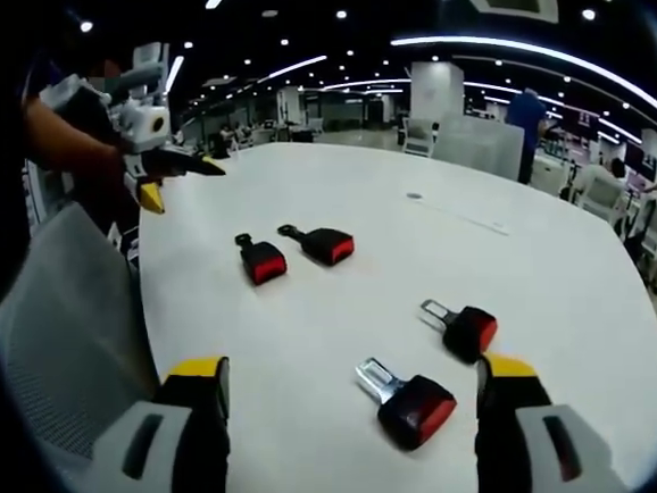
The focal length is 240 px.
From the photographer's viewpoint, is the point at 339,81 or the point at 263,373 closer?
the point at 263,373

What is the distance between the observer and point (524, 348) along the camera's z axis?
178 mm

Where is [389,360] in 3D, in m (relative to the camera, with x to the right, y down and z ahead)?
(0.055, 0.105, 0.198)

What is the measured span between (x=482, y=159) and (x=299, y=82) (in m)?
6.342

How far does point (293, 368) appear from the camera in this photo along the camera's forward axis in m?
0.197

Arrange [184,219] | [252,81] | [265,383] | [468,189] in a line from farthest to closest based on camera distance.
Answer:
1. [252,81]
2. [468,189]
3. [184,219]
4. [265,383]

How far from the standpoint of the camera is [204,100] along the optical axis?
5.074 metres

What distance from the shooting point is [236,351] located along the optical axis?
213 mm

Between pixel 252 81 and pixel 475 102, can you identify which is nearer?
pixel 475 102

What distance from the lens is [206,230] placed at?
1.499 ft

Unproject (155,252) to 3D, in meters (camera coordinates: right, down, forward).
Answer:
(-0.347, 0.009, 0.390)

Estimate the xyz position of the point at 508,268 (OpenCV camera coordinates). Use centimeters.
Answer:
(27.9, 3.2, 29.7)

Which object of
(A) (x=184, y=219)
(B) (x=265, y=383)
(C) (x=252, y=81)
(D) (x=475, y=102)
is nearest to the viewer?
(B) (x=265, y=383)

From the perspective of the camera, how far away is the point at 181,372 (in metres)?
0.085

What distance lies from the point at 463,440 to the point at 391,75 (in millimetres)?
6809

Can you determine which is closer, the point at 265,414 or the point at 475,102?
the point at 265,414

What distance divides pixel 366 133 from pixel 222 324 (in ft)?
20.561

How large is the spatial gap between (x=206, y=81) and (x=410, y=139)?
18.103ft

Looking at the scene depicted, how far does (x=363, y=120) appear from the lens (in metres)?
5.766

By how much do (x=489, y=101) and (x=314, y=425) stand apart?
720.0 cm

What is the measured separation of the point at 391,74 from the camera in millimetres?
4915

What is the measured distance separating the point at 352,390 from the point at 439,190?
59.2 cm

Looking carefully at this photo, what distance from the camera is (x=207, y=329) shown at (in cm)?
23.6
